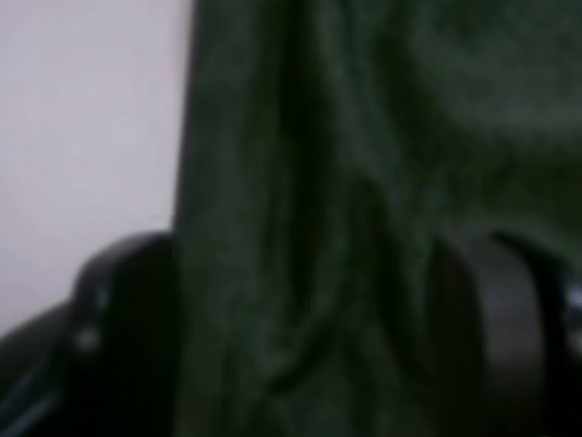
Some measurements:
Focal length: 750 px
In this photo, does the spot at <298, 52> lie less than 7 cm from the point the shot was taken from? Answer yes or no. no
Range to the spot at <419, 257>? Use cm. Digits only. 15.8
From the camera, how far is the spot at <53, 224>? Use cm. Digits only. 16.1
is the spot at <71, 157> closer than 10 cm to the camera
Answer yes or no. no
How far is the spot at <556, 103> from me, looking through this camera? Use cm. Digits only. 16.9
